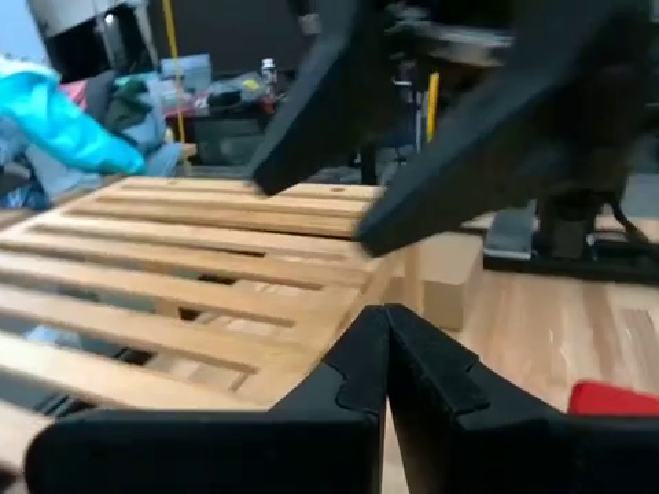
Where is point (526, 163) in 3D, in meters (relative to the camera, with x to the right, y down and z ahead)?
(0.053, -0.022, 0.119)

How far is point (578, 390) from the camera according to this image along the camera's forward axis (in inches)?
9.32

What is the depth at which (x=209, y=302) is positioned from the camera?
0.569ft

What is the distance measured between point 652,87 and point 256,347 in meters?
0.134

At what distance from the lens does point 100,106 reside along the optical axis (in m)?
1.210

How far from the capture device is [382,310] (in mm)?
100

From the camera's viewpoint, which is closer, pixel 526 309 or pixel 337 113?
pixel 337 113

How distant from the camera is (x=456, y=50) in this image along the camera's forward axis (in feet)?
0.466

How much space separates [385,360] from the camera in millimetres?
76

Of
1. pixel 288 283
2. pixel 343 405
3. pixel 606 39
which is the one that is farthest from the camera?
pixel 288 283

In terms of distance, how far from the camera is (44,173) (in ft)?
3.443

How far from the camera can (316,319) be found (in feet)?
0.530

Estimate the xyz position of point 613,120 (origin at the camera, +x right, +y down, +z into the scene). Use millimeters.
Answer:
(71, -32, 110)

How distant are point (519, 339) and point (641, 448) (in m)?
0.407

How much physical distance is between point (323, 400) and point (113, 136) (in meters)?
1.315

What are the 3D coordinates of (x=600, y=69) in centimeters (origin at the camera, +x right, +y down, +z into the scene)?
(6.2, -4.1, 10.1)

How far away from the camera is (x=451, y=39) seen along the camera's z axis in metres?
0.142

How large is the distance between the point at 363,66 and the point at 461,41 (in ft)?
0.113

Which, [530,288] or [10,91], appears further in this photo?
[10,91]

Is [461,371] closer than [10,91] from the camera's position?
Yes

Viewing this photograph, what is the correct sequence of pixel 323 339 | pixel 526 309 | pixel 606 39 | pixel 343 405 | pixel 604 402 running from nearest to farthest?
pixel 343 405
pixel 606 39
pixel 323 339
pixel 604 402
pixel 526 309

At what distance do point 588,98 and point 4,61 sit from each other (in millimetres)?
1338
